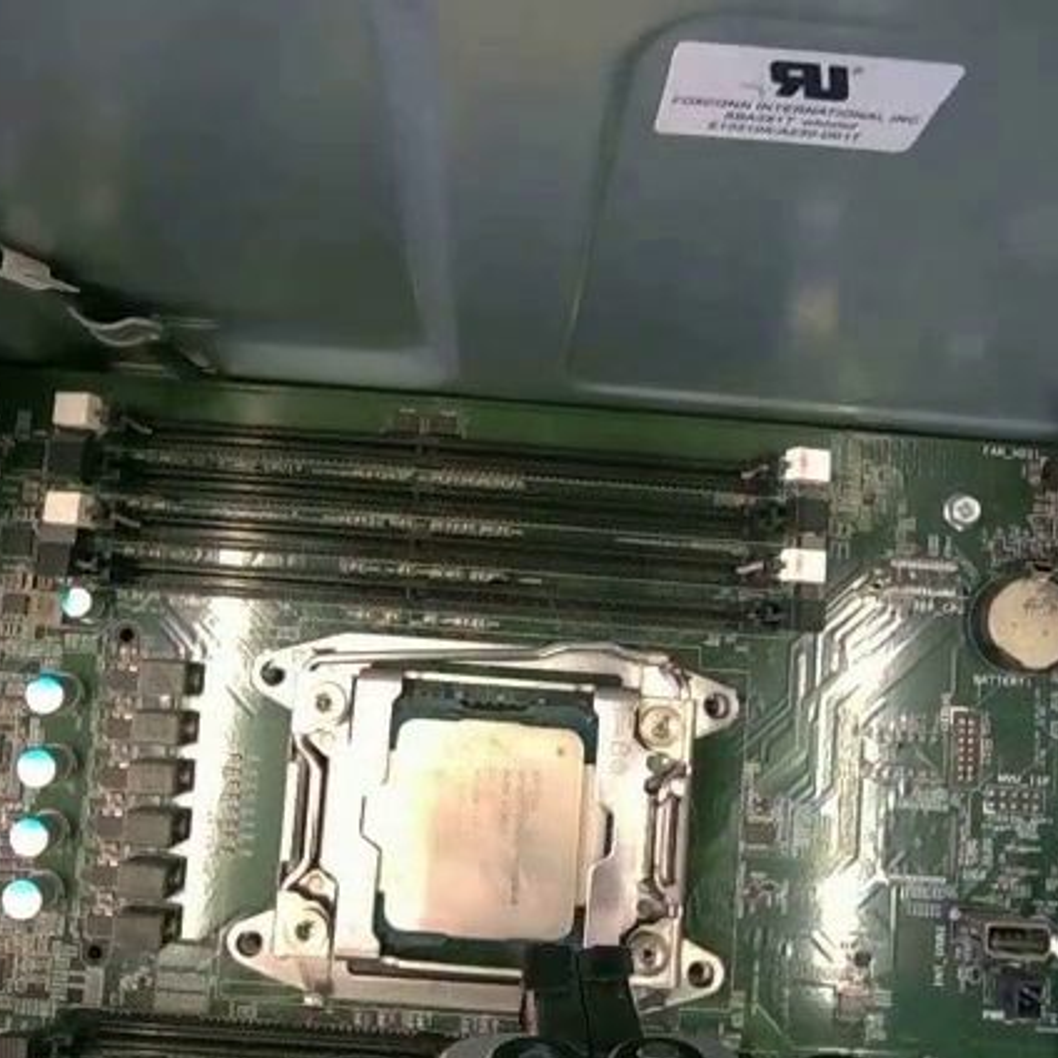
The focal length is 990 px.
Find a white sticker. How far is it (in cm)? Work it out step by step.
Pixel: (744, 93)
Endpoints: (668, 86), (936, 108)
Apparent span = √((936 - 668)² + (108 - 86)²) = 269 px
True span ≈ 2.9 cm
Distance from the camera = focal length × true span / apparent span = 990 × 2.9 / 269 = 10.7 cm
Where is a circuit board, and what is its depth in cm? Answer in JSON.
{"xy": [922, 797], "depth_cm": 21.1}
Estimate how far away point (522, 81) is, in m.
0.11
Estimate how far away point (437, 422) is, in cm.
21.4
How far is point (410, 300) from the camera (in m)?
0.17
